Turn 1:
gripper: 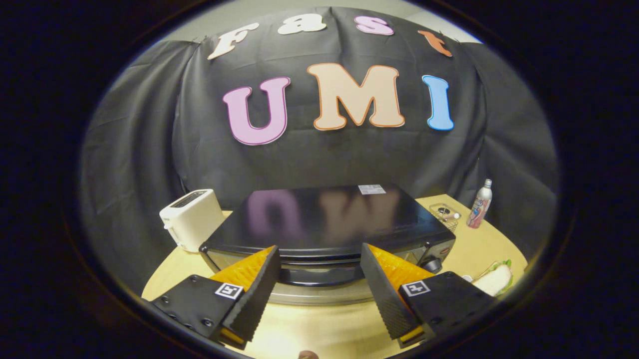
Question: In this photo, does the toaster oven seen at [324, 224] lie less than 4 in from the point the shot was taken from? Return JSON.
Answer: {"answer": false}

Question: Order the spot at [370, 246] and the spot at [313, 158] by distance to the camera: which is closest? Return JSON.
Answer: {"answer": "spot at [370, 246]"}

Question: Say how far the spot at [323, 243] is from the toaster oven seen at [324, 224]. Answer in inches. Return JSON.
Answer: {"answer_in": 1.6}

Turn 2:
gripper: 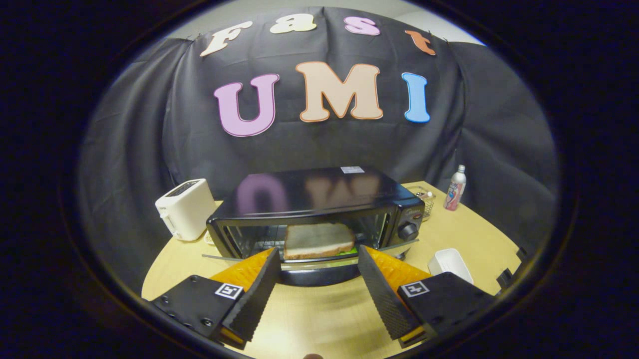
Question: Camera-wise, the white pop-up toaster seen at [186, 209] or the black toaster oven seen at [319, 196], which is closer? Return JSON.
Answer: {"answer": "black toaster oven"}

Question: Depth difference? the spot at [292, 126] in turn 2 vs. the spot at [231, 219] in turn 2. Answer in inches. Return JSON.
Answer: {"answer_in": 15.2}

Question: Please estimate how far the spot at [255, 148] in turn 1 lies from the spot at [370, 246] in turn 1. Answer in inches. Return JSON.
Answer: {"answer_in": 21.9}

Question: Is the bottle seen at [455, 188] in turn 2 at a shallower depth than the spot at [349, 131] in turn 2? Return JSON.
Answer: {"answer": true}

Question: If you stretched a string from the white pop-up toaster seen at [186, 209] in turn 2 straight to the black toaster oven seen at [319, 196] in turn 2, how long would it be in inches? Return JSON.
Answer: {"answer_in": 15.3}

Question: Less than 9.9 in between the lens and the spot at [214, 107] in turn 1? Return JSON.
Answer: {"answer": false}

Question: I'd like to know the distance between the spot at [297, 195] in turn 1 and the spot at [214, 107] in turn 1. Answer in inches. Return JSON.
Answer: {"answer_in": 22.7}

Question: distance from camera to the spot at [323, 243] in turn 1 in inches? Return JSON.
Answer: {"answer_in": 6.6}

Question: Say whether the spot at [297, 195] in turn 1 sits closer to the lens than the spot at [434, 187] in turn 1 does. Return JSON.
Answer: {"answer": true}

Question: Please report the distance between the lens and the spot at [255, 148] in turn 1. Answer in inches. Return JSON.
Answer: {"answer_in": 21.8}

